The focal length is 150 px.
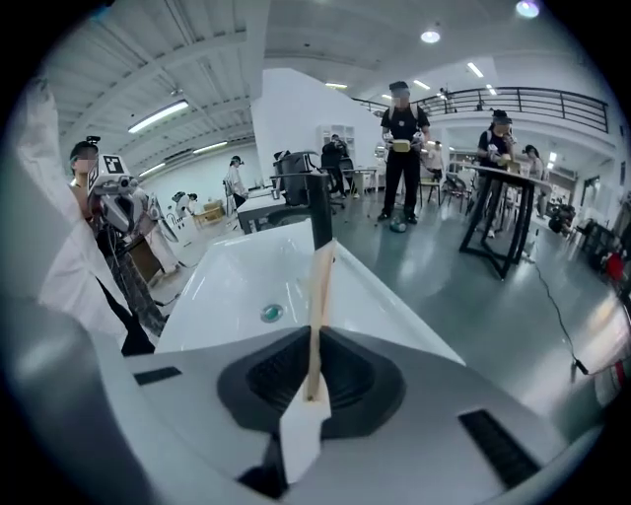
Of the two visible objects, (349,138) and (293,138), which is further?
(349,138)

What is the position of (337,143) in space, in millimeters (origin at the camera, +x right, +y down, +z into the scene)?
(337, -1811, 2137)

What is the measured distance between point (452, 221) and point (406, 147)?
128.6cm

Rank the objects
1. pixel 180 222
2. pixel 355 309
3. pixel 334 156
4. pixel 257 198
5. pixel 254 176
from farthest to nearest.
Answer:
pixel 254 176 > pixel 180 222 > pixel 334 156 > pixel 257 198 > pixel 355 309

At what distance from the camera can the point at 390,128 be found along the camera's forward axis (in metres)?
1.22

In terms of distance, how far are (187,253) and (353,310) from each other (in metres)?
3.44

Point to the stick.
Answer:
(317,316)

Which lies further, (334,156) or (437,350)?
(334,156)

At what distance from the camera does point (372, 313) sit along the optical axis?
0.19 metres

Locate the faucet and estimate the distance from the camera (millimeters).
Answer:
[317,212], 258 millimeters

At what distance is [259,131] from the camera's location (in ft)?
7.68

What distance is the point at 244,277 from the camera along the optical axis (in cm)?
42.2

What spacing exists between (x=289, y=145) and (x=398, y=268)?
348.3cm

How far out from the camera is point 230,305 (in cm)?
33.9

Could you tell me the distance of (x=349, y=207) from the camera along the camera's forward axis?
2.58 meters

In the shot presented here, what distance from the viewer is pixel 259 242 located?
19.10 inches

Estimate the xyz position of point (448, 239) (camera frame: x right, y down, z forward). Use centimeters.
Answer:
(137.2, -14.0, 126.3)

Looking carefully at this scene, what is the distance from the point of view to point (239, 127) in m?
3.48

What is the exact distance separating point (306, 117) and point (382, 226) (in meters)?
3.32
